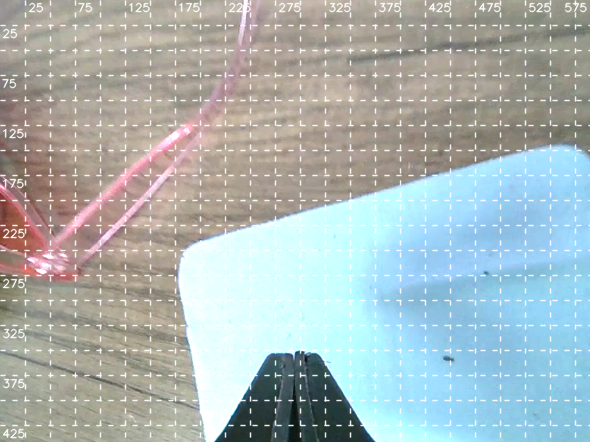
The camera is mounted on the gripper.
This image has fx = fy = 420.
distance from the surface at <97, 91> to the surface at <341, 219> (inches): 5
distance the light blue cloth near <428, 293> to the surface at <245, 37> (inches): 4
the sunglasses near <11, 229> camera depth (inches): 8
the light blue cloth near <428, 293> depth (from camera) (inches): 5
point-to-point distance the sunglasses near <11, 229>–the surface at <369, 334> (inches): 7
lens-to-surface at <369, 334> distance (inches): 5
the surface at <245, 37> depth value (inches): 6
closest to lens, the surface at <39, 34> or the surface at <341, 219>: surface at <341, 219>
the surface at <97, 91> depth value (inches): 7
